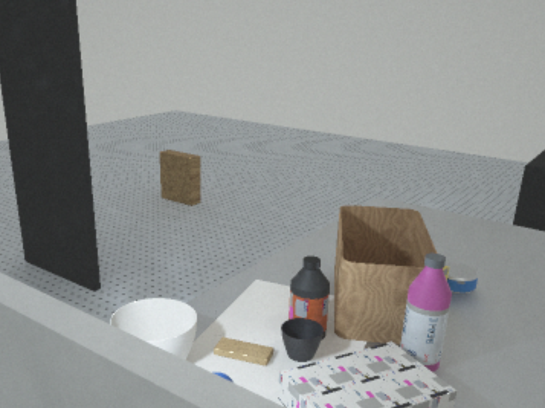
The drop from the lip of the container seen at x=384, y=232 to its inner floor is 143mm.
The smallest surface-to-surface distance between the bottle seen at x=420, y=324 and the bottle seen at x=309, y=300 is 129mm.
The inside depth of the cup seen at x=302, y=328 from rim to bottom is 49mm.
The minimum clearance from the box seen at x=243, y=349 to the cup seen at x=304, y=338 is 18mm.
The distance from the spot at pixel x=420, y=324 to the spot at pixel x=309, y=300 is 181mm.
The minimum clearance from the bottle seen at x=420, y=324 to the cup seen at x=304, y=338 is 128mm.
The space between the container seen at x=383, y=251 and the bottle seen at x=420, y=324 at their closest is 14mm.
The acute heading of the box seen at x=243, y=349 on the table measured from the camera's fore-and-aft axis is 74 deg.
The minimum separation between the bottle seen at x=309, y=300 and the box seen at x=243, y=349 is 61mm.
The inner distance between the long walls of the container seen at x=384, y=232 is 159mm.
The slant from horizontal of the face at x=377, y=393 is 0 deg.
